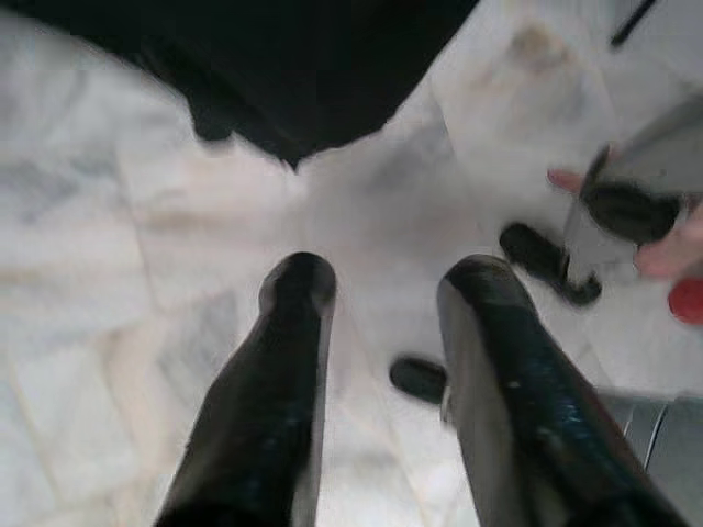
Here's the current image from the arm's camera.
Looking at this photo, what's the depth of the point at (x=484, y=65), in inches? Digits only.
31.1
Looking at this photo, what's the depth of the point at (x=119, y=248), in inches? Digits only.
29.6
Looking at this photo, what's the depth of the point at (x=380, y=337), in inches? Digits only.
28.2
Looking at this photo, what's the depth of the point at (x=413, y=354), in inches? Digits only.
28.0
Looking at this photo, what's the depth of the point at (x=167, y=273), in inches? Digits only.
29.2
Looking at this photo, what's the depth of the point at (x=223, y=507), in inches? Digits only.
2.2
